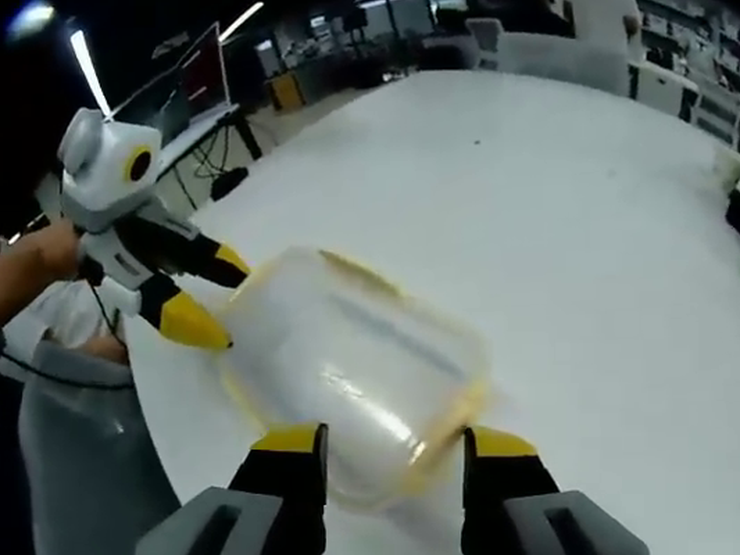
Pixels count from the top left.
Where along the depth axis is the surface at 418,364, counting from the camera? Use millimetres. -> From the viewpoint of this photo, the surface at 418,364 is 215mm away.
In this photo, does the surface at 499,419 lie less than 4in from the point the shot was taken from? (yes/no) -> No.
